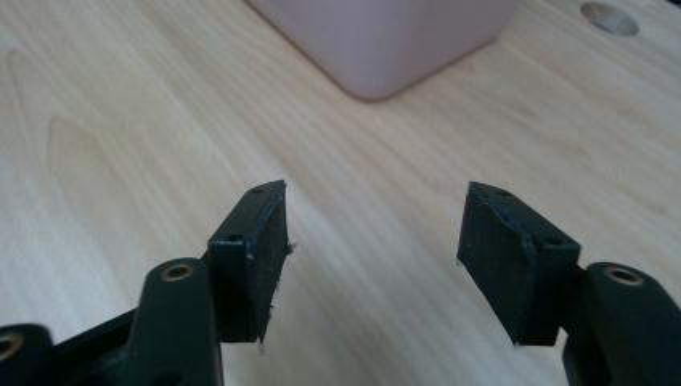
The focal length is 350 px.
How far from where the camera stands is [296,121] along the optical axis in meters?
0.19

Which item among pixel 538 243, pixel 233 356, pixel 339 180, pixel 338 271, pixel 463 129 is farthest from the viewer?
pixel 463 129

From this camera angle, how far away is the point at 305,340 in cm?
13.4

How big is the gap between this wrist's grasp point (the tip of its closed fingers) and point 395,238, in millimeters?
55

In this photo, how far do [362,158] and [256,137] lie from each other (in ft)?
0.18

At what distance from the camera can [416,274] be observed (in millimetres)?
154

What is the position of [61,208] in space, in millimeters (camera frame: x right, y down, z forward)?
(-119, 7, 148)

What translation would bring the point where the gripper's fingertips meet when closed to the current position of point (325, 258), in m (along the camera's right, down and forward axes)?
(-0.015, 0.022, 0.040)

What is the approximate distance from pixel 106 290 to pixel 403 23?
0.562ft

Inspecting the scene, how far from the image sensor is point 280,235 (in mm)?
96

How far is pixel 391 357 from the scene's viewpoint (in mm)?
135

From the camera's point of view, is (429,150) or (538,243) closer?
(538,243)

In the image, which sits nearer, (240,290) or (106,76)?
(240,290)

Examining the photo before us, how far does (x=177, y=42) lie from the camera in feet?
0.69

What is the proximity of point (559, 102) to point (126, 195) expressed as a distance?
260mm

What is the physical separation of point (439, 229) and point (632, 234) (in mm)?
106

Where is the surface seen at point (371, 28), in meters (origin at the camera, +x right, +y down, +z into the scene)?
(0.015, -0.079, 0.168)

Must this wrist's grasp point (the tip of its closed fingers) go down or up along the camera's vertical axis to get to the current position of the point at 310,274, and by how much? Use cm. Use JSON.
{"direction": "down", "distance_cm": 2.8}

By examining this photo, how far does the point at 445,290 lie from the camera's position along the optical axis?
0.15 meters

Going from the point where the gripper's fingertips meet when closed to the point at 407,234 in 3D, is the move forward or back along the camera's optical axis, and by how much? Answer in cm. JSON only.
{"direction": "forward", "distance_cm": 5.2}

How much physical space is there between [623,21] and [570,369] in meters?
0.36

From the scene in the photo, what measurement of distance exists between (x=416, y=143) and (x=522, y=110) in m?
0.08

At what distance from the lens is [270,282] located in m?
0.09

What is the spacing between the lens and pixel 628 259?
0.567 feet

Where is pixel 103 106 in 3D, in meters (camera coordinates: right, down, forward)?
(-0.122, -0.044, 0.179)

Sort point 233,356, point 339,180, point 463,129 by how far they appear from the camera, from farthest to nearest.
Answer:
point 463,129 > point 339,180 > point 233,356
